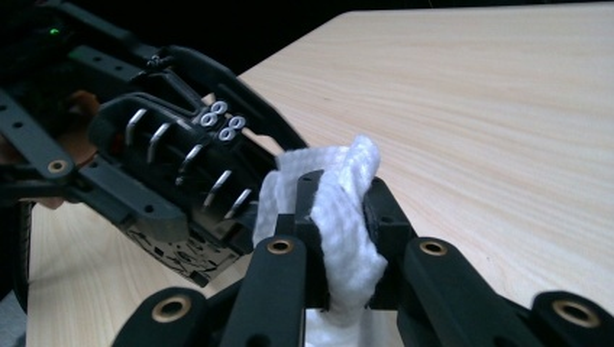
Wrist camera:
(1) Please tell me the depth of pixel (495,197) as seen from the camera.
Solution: ~20.0 cm
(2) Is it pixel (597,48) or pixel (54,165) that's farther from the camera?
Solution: Pixel (597,48)
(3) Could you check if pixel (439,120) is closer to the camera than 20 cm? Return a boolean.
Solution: False
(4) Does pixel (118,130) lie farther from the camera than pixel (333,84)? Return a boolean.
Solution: False
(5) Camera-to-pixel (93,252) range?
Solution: ~29.1 cm
